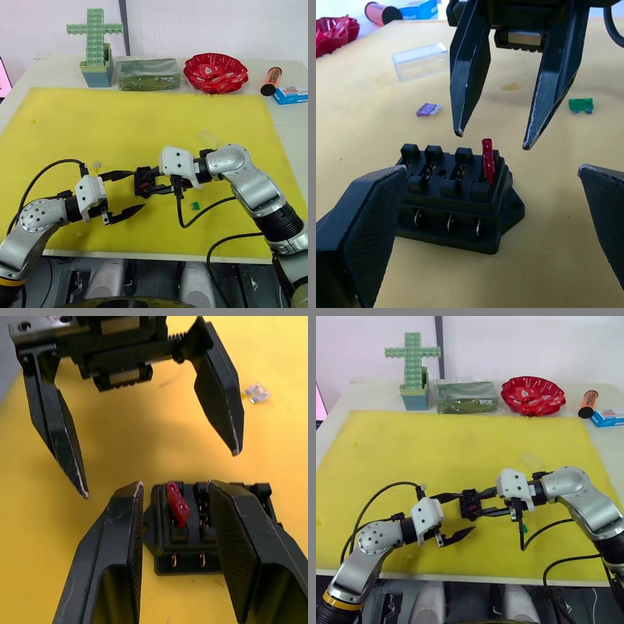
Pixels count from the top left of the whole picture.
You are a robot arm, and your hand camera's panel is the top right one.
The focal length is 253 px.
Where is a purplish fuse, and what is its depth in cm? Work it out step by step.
Location: (428, 109)
Opposite edges: (419, 109), (440, 109)
Apparent size = 440 − 419 = 21 px
Actual size ≈ 2.1 cm
Depth = focal length × actual size ÷ apparent size = 253 × 2.1 ÷ 21 = 25.3 cm
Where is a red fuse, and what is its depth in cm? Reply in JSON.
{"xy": [488, 160], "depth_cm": 12.0}
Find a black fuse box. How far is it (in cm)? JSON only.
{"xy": [456, 192], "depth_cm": 12.5}
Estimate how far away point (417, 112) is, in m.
0.24
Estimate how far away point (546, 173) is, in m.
0.16
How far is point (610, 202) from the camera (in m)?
0.08
